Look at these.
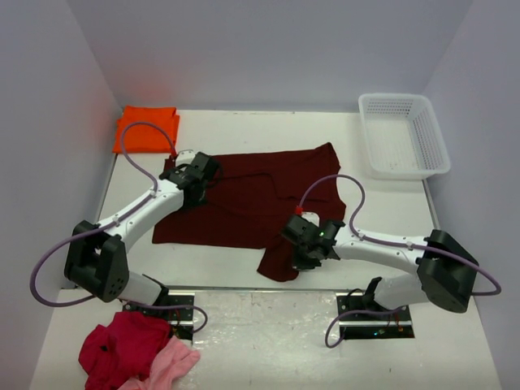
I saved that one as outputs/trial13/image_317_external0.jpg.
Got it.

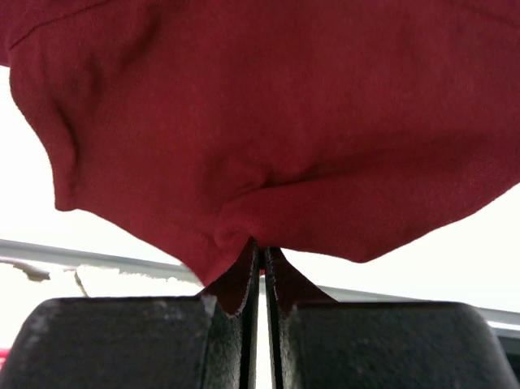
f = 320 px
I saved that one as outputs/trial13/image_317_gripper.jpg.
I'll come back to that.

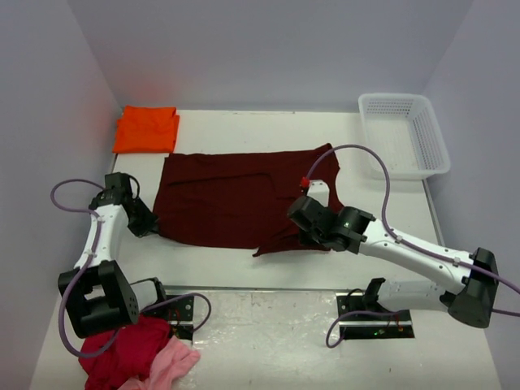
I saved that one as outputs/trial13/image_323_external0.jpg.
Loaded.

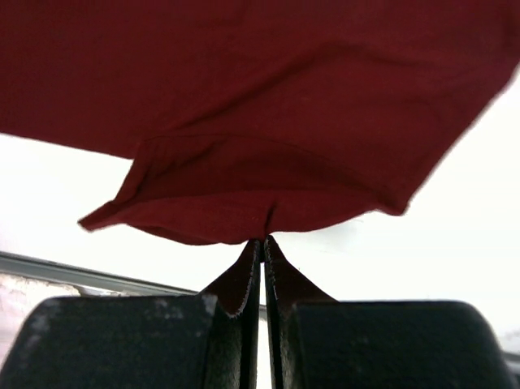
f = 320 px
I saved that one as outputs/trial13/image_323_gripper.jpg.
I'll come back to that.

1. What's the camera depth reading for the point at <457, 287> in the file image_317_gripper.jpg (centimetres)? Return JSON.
{"result_cm": 17.6}
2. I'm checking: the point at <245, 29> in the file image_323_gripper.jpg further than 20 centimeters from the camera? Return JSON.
{"result": true}
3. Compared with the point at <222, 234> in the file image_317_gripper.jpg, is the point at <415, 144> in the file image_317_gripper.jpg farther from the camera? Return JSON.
{"result": false}
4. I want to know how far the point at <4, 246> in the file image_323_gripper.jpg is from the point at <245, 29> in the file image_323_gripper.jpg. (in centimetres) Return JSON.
{"result_cm": 30.8}
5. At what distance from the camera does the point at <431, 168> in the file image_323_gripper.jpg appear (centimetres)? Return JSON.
{"result_cm": 24.8}
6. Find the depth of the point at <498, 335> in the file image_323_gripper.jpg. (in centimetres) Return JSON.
{"result_cm": 28.2}
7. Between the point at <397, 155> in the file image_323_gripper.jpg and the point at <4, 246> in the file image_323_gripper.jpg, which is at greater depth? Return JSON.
{"result": "point at <4, 246> in the file image_323_gripper.jpg"}
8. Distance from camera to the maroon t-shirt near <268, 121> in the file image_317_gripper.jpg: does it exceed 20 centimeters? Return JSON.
{"result": false}
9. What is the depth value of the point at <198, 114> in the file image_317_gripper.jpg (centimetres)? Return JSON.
{"result_cm": 14.4}
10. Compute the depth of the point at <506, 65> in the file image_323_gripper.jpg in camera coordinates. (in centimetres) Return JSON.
{"result_cm": 22.5}
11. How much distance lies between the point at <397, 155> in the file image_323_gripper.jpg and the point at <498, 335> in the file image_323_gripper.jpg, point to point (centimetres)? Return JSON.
{"result_cm": 19.1}
